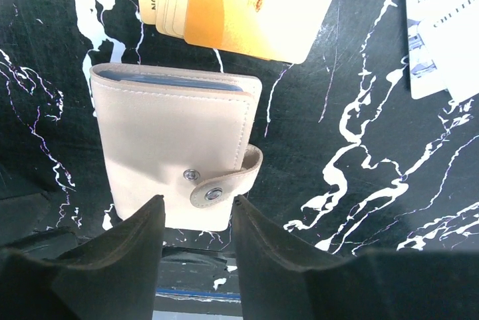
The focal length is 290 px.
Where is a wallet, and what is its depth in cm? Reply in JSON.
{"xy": [176, 113], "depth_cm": 13.0}
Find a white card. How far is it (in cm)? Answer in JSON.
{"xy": [450, 30], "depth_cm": 11.8}
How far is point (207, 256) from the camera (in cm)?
26.7
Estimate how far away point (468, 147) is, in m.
0.17
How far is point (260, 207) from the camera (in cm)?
20.9
